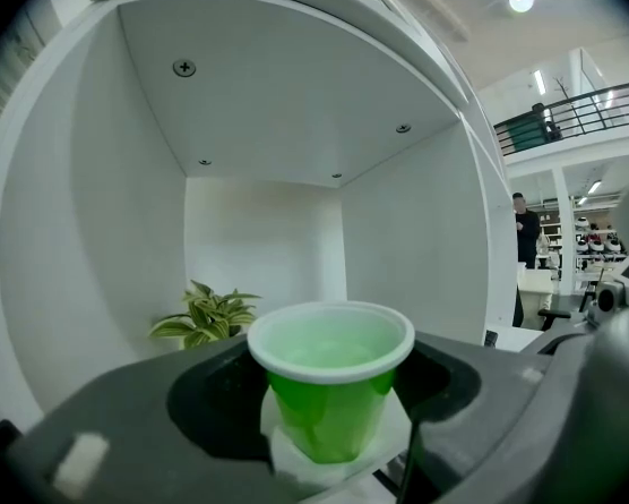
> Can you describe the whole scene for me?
A green cup with a pale rim sits in front of the camera between dark gripper parts, facing an open white cubby with screws in its top panel. A plant with green and yellowish leaves is inside the cubby. To the right, a person in dark clothes stands in a bright room with shelves and an upper level with a railing.
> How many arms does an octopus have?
An octopus has eight arms.
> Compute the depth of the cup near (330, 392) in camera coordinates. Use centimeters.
5 centimeters.
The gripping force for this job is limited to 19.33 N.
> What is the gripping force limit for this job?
The gripping force limit is 19.33 N.
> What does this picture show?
A wrist-mounted or hand-held gripper camera looks past a green cup with a white rim toward a white shelf compartment with a leafy plant in it.
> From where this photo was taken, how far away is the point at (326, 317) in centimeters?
9 centimeters.
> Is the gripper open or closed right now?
It looks partly open, with its dark jaws on either side of the cup.
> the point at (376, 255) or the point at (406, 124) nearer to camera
The point at (406, 124).
